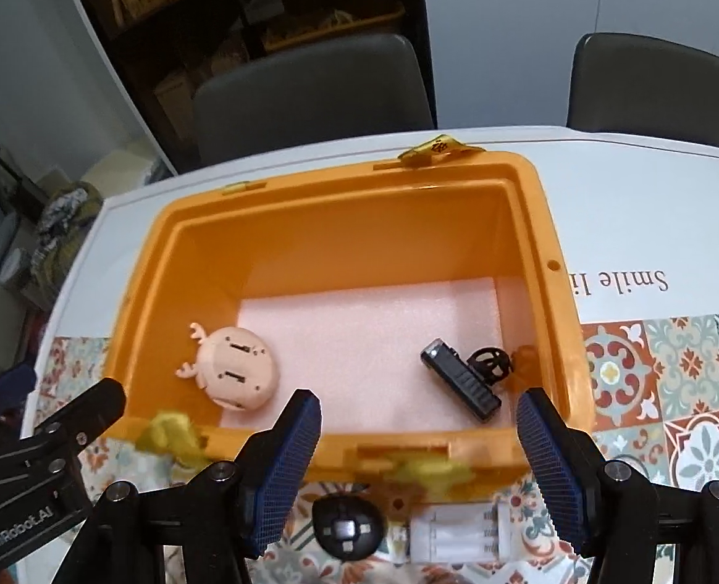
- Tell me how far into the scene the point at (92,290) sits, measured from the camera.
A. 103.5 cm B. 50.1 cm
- B
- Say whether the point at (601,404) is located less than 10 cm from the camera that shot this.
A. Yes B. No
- B
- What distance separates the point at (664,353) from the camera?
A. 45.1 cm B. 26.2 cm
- B
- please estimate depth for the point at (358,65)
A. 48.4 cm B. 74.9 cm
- A
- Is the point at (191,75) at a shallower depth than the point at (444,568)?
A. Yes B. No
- B
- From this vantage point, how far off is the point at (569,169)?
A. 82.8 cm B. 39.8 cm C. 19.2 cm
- B
